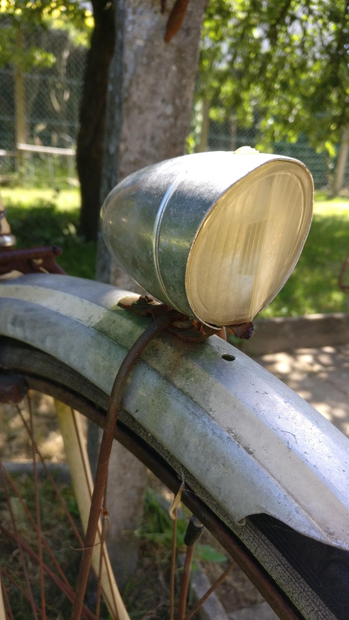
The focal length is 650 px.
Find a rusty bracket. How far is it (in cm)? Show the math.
Pixel: (184, 321)
Edge pixels: (118, 303), (251, 337)
Size in pixels = √((251 − 118)² + (337 − 303)²) = 137 px
Physical size ≈ 6.8 cm
Distance from the camera = focal length × physical size / size in pixels = 650 × 6.8 / 137 = 32.3 cm
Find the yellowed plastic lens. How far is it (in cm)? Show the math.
Pixel: (249, 244)
Edge pixels: (203, 320), (296, 163)
Size in pixels = √((296 − 203)² + (320 − 163)²) = 182 px
Physical size ≈ 7.9 cm
Distance from the camera = focal length × physical size / size in pixels = 650 × 7.9 / 182 = 28.2 cm
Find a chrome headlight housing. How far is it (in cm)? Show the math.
Pixel: (211, 231)
Edge pixels: (106, 244), (311, 216)
Size in pixels = √((311 − 106)² + (244 − 216)²) = 207 px
Physical size ≈ 8.9 cm
Distance from the camera = focal length × physical size / size in pixels = 650 × 8.9 / 207 = 27.9 cm
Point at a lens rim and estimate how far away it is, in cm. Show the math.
Pixel: (240, 185)
Edge pixels: (198, 318), (302, 163)
Size in pixels = √((302 − 198)² + (318 − 163)²) = 187 px
Physical size ≈ 7.6 cm
Distance from the camera = focal length × physical size / size in pixels = 650 × 7.6 / 187 = 26.4 cm
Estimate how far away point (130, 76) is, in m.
0.468
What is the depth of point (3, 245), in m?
0.421
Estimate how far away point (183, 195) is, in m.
0.269
